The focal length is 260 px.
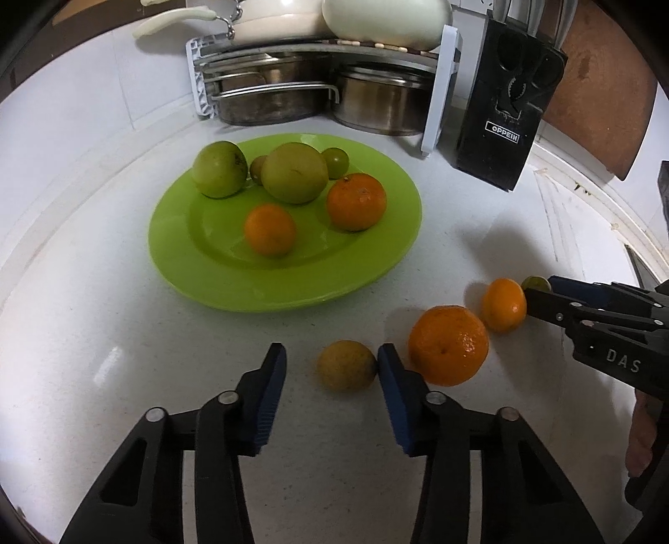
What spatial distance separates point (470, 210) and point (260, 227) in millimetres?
192

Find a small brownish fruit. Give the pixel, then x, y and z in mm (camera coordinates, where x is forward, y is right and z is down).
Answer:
[346, 365], at (110, 6, 36)

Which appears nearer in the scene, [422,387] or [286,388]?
[422,387]

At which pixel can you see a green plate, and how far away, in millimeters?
(376, 259), 151 millimeters

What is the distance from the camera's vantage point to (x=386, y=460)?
0.102 meters

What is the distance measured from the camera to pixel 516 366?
0.420ft

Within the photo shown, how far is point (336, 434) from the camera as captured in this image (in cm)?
11.0

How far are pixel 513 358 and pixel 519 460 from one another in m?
0.111

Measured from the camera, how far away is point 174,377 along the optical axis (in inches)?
4.73

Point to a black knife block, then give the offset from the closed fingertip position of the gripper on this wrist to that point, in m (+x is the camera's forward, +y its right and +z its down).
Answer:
(509, 113), offset (0.052, 0.192, -0.220)

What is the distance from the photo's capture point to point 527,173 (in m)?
0.295

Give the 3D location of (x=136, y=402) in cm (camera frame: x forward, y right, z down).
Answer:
(10.7, -11.6, 7.0)

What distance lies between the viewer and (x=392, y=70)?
9.17 inches

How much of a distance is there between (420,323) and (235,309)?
0.304 ft

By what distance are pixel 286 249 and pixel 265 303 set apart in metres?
0.040

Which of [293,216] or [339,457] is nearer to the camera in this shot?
[339,457]

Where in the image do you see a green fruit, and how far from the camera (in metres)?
[535, 283], 0.139 metres

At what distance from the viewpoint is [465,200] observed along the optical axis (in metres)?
0.225

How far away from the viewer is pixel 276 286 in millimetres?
140

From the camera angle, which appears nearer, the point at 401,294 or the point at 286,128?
the point at 401,294

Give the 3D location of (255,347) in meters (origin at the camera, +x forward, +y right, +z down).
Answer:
(0.135, -0.042, 0.035)
